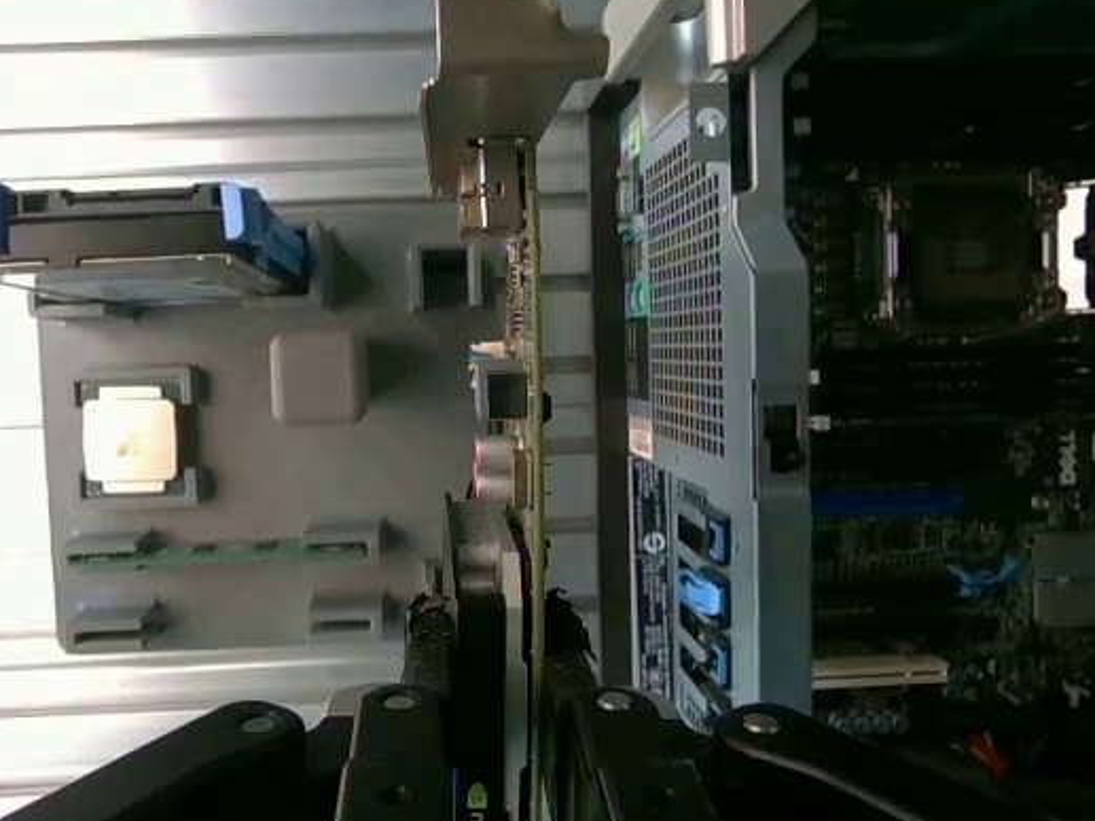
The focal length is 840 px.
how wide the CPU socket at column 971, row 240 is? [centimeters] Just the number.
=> 8.3
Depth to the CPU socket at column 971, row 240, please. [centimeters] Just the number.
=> 39.1
